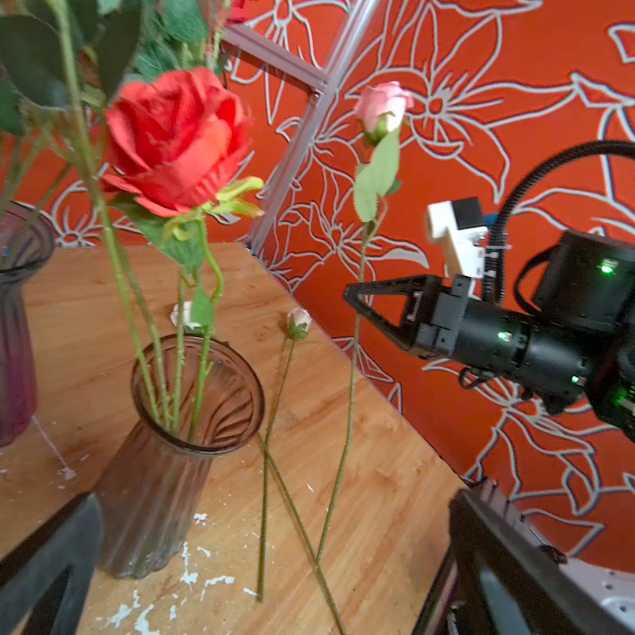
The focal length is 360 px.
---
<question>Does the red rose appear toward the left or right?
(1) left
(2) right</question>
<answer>1</answer>
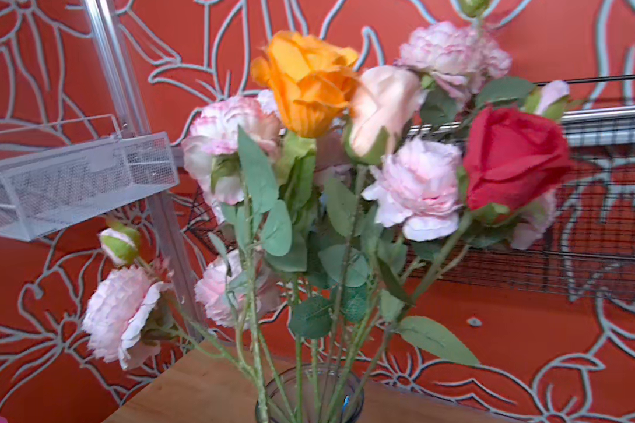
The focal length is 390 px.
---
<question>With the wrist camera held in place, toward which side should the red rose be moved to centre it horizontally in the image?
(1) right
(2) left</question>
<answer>2</answer>
